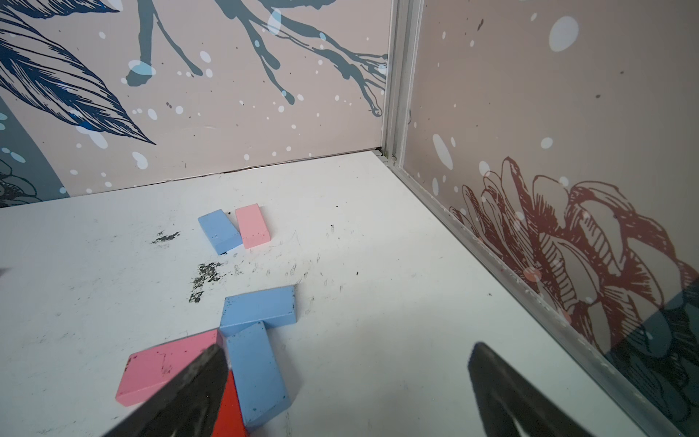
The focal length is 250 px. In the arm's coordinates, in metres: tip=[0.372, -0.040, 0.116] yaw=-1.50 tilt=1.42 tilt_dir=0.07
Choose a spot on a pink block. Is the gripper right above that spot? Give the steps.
Pink block: at (154, 365)
Where the gripper would land: below the picture
Gap right in the picture ~ -0.141 m
Gap up in the picture ~ 0.037 m
Picture right, in the arm's axes = (cos(yaw), sin(yaw)) = (cos(-1.50), sin(-1.50)) = (0.071, -0.997)
Picture up, in the arm's axes = (-sin(yaw), cos(yaw)) = (0.997, 0.071)
Move = gap right * picture right + gap up * picture up = -0.141 * (0.071, -0.997) + 0.037 * (0.997, 0.071) = (0.027, 0.143) m
New position = tip + move = (0.372, -0.040) + (0.027, 0.143) = (0.399, 0.103) m
Length of the move = sqrt(0.027**2 + 0.143**2) = 0.146 m
Lined up (within 0.02 m)? 0.146 >= 0.02, so no
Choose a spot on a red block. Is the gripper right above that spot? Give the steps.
Red block: at (226, 421)
Where the gripper would land: below the picture
Gap right in the picture ~ -0.077 m
Gap up in the picture ~ 0.007 m
Picture right, in the arm's axes = (cos(yaw), sin(yaw)) = (cos(-1.50), sin(-1.50)) = (0.071, -0.997)
Picture up, in the arm's axes = (-sin(yaw), cos(yaw)) = (0.997, 0.071)
Move = gap right * picture right + gap up * picture up = -0.077 * (0.071, -0.997) + 0.007 * (0.997, 0.071) = (0.002, 0.077) m
New position = tip + move = (0.372, -0.040) + (0.002, 0.077) = (0.374, 0.037) m
Length of the move = sqrt(0.002**2 + 0.077**2) = 0.077 m
Lined up (within 0.02 m)? 0.077 >= 0.02, so no
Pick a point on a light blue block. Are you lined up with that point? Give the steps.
Light blue block: at (222, 232)
Where the gripper would land: below the picture
Gap right in the picture ~ -0.146 m
Gap up in the picture ~ 0.171 m
Picture right, in the arm's axes = (cos(yaw), sin(yaw)) = (cos(-1.50), sin(-1.50)) = (0.071, -0.997)
Picture up, in the arm's axes = (-sin(yaw), cos(yaw)) = (0.997, 0.071)
Move = gap right * picture right + gap up * picture up = -0.146 * (0.071, -0.997) + 0.171 * (0.997, 0.071) = (0.160, 0.158) m
New position = tip + move = (0.372, -0.040) + (0.160, 0.158) = (0.532, 0.118) m
Length of the move = sqrt(0.160**2 + 0.158**2) = 0.225 m
Lined up (within 0.02 m)? 0.225 >= 0.02, so no
